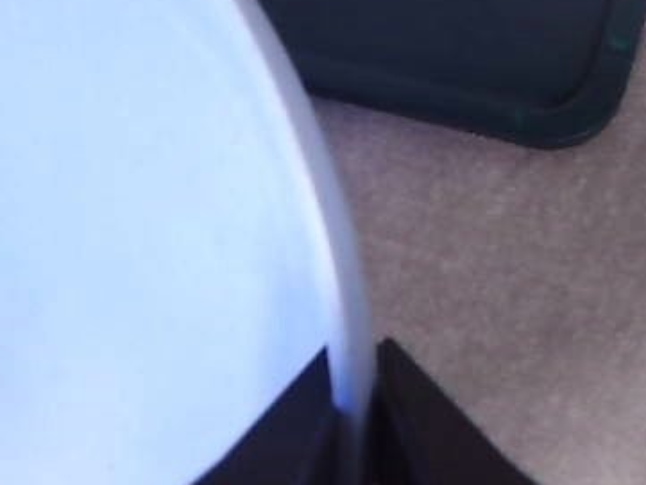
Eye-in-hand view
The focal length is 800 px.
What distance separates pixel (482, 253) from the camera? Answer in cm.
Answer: Looks like 26.7cm.
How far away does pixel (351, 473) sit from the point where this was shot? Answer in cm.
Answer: Its depth is about 10.0cm.
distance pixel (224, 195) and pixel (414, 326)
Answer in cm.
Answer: About 13.5cm apart.
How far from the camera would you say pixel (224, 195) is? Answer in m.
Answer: About 0.147m from the camera.
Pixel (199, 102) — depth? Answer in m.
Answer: Estimated at 0.143m.
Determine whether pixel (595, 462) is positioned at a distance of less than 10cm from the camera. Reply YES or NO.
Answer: NO
